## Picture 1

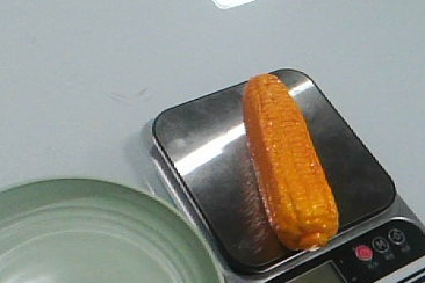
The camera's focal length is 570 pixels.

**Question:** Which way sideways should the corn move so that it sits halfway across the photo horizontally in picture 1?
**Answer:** left

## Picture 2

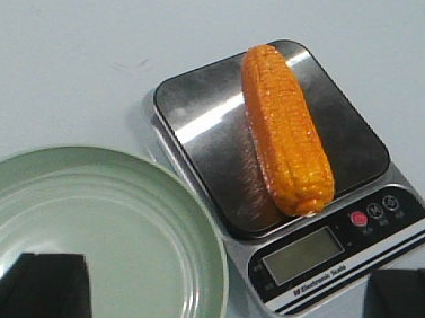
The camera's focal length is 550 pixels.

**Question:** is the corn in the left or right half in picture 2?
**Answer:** right

